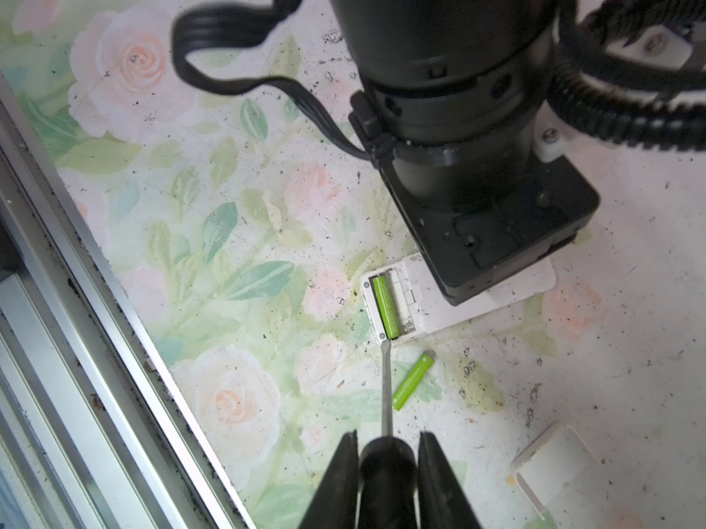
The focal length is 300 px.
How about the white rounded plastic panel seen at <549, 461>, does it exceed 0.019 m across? Yep.
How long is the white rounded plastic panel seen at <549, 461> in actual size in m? 0.056 m.
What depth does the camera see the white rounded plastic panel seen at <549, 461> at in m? 0.216 m.
